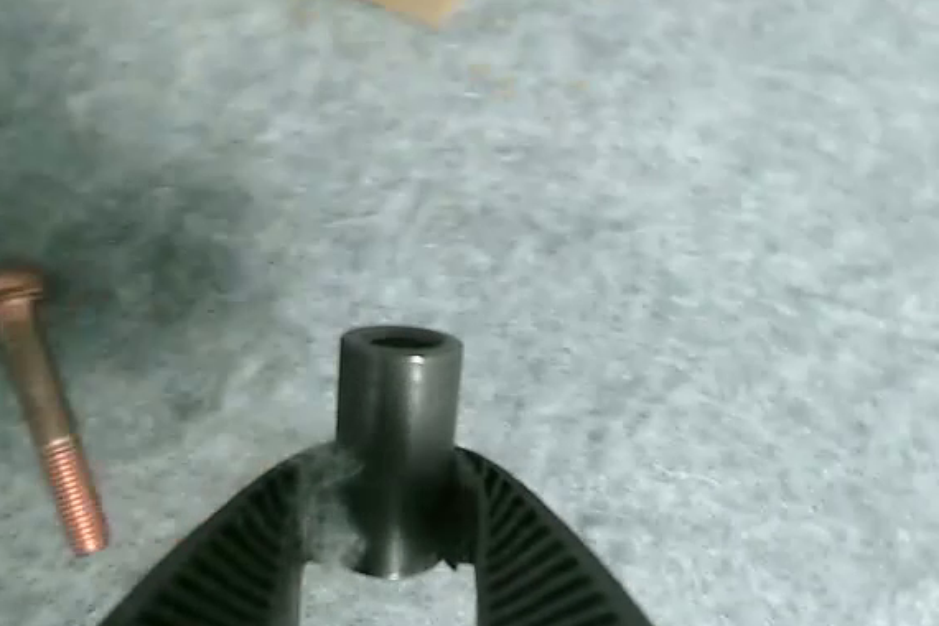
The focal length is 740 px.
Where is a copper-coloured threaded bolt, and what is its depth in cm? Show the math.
Position in the image: (38, 411)
Opposite edges: (0, 270), (74, 550)
Size in pixels = sqrt((74 - 0)^2 + (550 - 270)^2) = 290 px
Real size: about 7.3 cm
Depth = focal length * real size / size in pixels = 740 * 7.3 / 290 = 18.6 cm
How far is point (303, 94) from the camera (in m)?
0.21
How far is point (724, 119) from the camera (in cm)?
23.7
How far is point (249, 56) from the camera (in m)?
0.21
